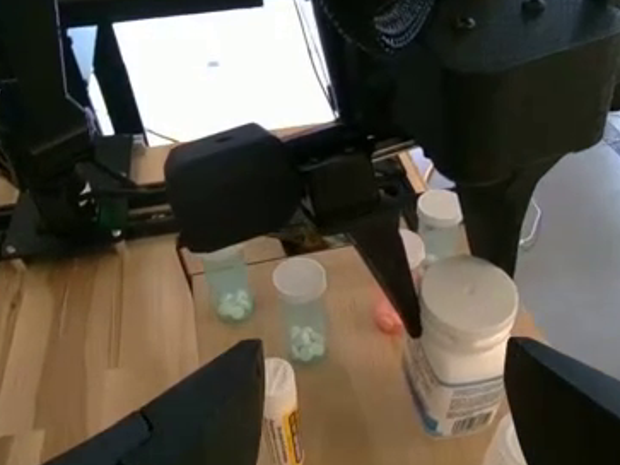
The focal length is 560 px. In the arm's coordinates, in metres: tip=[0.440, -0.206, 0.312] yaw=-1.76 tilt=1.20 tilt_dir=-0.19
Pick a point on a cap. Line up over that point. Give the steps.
Cap: pixel (301, 272)
Where the gripper would land: below the image
Offset right in the image ≈ -0.031 m
Offset up in the image ≈ 0.136 m
Image right, in the arm's axes = (cos(yaw), sin(yaw)) = (cos(-1.76), sin(-1.76)) = (-0.188, -0.982)
Image up, in the arm's axes = (-sin(yaw), cos(yaw)) = (0.982, -0.188)
Move = offset right × image right + offset up × image up = -0.031 × (-0.188, -0.982) + 0.136 × (0.982, -0.188) = (0.139, 0.005) m
Target = tip + move = (0.440, -0.206) + (0.139, 0.005) = (0.579, -0.201) m
Length of the move = √(0.139² + 0.005²) = 0.139 m
Lined up already (within 0.02 m)? 0.139 ≥ 0.02, so no
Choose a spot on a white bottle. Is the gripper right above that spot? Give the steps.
White bottle: pixel (468, 291)
Where the gripper would land: below the image
Offset right in the image ≈ 0.040 m
Offset up in the image ≈ 0.086 m
Image right, in the arm's axes = (cos(yaw), sin(yaw)) = (cos(-1.76), sin(-1.76)) = (-0.188, -0.982)
Image up, in the arm's axes = (-sin(yaw), cos(yaw)) = (0.982, -0.188)
Move = offset right × image right + offset up × image up = 0.040 × (-0.188, -0.982) + 0.086 × (0.982, -0.188) = (0.077, -0.055) m
Target = tip + move = (0.440, -0.206) + (0.077, -0.055) = (0.517, -0.261) m
Length of the move = √(0.077² + (-0.055)²) = 0.095 m
Lined up (within 0.02 m)? 0.095 ≥ 0.02, so no
